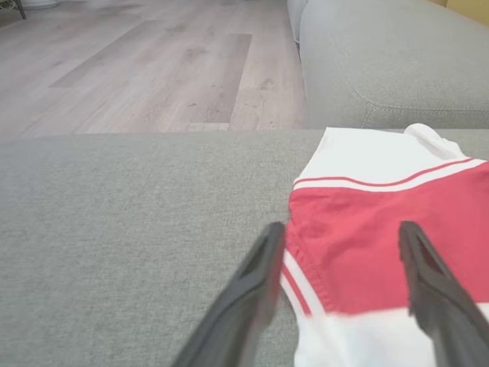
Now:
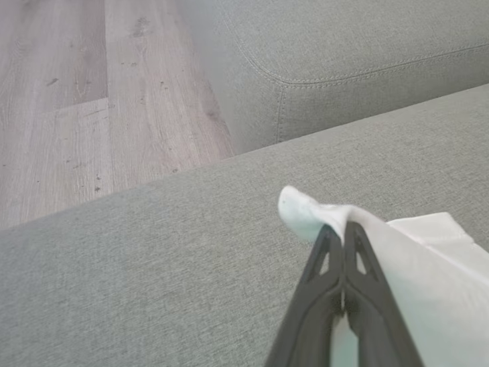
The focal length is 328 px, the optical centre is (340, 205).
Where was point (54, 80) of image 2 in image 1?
[194, 104]
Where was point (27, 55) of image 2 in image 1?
[179, 85]
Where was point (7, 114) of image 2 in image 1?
[153, 118]
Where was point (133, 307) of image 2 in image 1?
[251, 162]
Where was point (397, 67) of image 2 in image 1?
[464, 111]
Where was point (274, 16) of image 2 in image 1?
[376, 66]
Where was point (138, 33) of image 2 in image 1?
[264, 87]
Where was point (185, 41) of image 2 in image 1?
[297, 98]
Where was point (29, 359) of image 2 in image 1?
[181, 170]
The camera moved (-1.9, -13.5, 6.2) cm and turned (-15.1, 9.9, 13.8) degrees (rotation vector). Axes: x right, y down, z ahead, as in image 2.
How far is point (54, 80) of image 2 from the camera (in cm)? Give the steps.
Same point in image 1: (194, 104)
Lens distortion: too large to triangulate
Depth by eye ≈ 89.2 cm
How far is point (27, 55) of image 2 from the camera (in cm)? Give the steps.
Same point in image 1: (179, 85)
Lens distortion: too large to triangulate
Depth by eye ≈ 96.1 cm
